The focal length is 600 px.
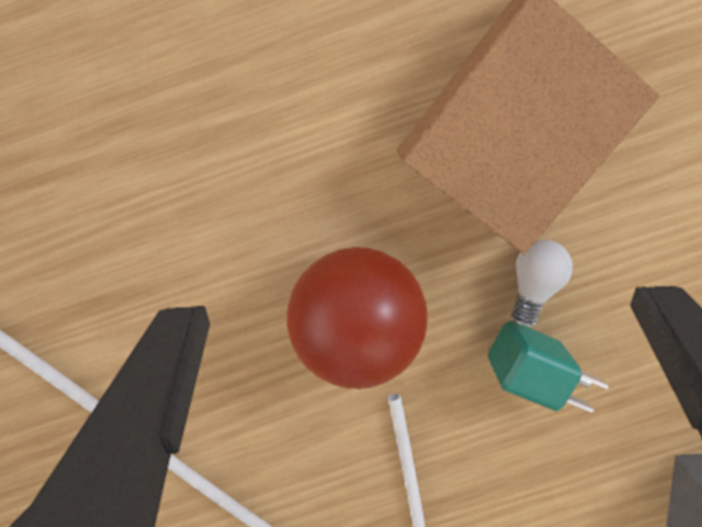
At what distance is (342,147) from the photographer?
252 millimetres

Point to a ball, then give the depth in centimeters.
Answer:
(356,317), 21.7 centimeters

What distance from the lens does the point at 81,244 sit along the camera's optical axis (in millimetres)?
265

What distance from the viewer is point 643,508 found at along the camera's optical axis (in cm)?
30.8

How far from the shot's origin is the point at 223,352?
0.922 feet

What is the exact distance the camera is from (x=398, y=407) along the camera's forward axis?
0.283 m

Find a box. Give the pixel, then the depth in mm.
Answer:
(527, 119), 216 mm

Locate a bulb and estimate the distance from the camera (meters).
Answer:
(540,279), 0.246 meters

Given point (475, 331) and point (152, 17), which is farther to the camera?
point (475, 331)

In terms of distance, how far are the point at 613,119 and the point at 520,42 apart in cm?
4.5

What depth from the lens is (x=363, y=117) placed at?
0.248 metres

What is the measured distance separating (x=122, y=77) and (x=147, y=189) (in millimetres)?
46

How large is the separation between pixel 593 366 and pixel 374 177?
13.8 centimetres

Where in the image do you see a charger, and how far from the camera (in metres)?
[538,367], 0.247 metres

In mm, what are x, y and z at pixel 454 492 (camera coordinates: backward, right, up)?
(-305, 52, -115)

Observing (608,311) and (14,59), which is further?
(608,311)

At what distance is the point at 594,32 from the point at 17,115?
236 mm

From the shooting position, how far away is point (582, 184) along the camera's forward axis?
0.734ft

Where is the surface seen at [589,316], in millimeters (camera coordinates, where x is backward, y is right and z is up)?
(-275, 110, -24)

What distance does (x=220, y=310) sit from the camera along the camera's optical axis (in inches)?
10.82
